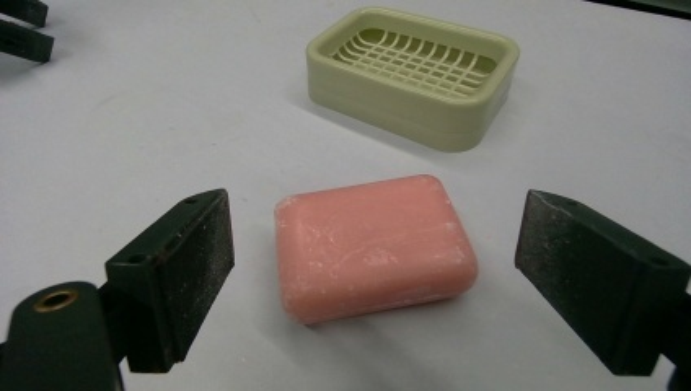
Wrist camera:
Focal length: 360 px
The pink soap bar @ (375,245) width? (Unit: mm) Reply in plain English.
The width of the pink soap bar @ (375,245) is 53 mm.
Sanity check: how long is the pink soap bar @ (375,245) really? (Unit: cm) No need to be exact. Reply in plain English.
In real life, the pink soap bar @ (375,245) is about 8 cm long.
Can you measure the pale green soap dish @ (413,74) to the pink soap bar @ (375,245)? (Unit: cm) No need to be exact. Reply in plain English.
Taking depth into account, the pale green soap dish @ (413,74) and the pink soap bar @ (375,245) are 14 cm apart.
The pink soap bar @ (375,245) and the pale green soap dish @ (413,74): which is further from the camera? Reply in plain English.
Seen from the camera, of the pink soap bar @ (375,245) and the pale green soap dish @ (413,74) the further one is the pale green soap dish.
